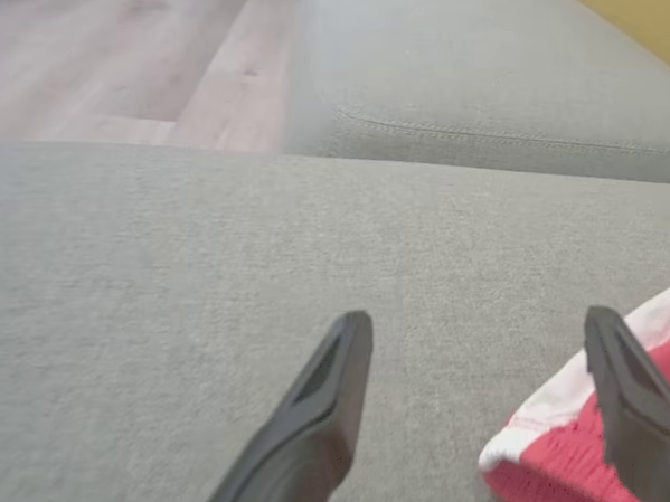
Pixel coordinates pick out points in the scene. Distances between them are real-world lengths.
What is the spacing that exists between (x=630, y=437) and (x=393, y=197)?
0.271m

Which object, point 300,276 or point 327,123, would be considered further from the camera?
point 327,123

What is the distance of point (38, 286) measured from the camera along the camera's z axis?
26.0 centimetres

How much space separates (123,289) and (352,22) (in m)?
0.572

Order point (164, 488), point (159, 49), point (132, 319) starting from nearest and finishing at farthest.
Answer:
point (164, 488), point (132, 319), point (159, 49)

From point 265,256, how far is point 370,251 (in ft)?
0.165

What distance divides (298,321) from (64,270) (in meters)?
0.108

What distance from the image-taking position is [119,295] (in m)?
0.254

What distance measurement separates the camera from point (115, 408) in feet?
0.676

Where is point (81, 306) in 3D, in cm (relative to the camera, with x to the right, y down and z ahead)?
(-9.9, 2.3, 24.8)

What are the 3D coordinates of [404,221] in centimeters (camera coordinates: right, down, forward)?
(3.9, -1.6, 30.8)

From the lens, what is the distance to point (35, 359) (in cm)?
22.6

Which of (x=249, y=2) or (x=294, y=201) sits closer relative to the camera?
(x=294, y=201)

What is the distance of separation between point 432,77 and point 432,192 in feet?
0.882

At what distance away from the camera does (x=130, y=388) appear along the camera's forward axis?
21.3 centimetres

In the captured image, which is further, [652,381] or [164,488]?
[164,488]

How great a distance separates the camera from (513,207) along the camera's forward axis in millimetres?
330

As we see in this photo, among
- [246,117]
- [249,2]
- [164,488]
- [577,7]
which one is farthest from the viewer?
[249,2]

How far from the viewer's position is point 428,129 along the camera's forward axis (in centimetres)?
52.6

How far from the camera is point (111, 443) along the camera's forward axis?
0.195 meters

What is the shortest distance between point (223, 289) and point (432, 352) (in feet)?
0.314

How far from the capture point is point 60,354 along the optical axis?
0.746 ft

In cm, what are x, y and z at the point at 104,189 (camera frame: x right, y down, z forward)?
(-12.1, -3.3, 33.4)
